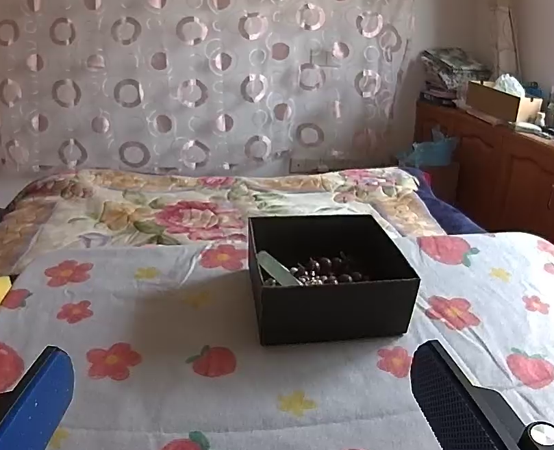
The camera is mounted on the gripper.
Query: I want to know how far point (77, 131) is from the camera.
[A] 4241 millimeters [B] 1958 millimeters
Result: B
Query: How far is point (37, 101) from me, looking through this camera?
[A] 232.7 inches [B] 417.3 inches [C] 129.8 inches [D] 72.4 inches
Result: D
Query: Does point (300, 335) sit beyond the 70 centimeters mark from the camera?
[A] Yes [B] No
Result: B
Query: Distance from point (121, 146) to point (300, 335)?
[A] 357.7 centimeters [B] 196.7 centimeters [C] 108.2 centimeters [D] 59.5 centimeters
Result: B
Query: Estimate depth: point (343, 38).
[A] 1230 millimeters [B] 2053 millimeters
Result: B
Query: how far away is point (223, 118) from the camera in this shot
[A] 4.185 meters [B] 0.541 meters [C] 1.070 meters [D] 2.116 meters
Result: D
